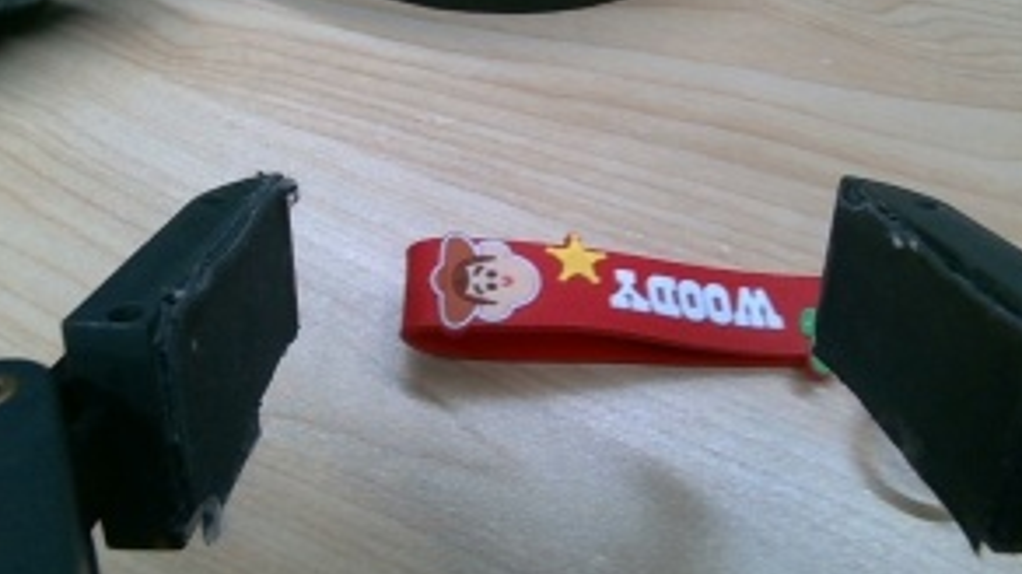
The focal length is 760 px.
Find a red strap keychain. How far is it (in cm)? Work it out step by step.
Pixel: (509, 302)
Edge pixels: (613, 361), (617, 252)
Size in pixels = √((617 - 613)² + (361 - 252)²) = 109 px
Real size ≈ 1.9 cm
Distance from the camera = focal length · real size / size in pixels = 760 · 1.9 / 109 = 13.2 cm
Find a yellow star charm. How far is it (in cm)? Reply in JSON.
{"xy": [575, 257], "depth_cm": 13.0}
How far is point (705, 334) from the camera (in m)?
0.130
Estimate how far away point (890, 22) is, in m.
0.199
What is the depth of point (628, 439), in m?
0.126
